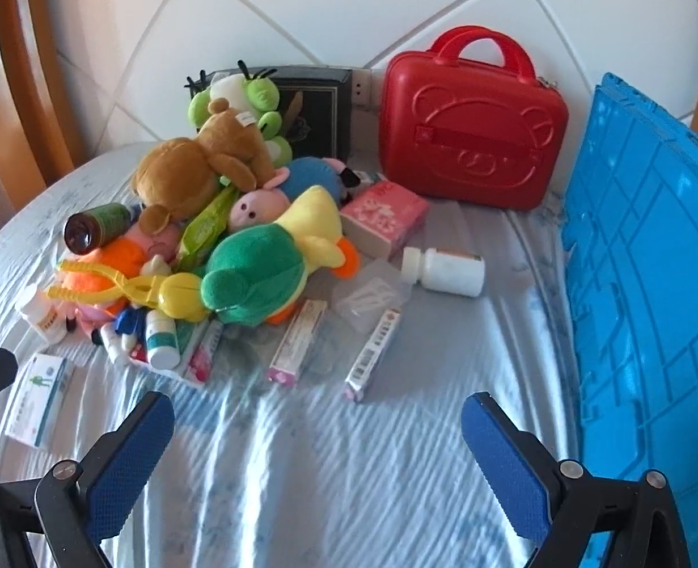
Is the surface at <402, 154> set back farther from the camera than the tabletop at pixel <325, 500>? yes
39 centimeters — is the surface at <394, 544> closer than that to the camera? yes
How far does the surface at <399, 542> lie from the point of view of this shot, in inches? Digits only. 9.3
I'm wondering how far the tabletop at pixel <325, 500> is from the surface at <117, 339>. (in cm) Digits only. 27.5
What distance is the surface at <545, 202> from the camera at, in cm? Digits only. 60.3
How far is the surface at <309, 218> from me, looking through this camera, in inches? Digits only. 14.4
